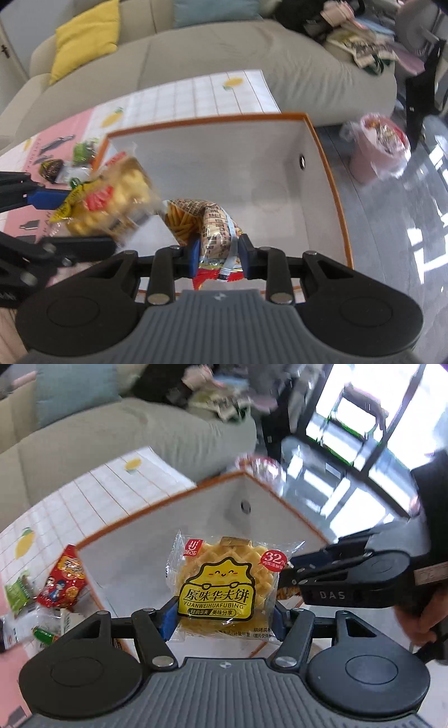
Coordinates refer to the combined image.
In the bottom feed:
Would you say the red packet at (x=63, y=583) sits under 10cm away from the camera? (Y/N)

N

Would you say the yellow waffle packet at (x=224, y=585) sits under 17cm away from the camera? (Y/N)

Y

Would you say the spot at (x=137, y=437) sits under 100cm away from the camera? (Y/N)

Y

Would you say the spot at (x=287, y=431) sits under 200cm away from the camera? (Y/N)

Y

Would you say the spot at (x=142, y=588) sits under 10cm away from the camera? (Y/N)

N

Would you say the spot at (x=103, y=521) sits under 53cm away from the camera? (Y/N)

Y

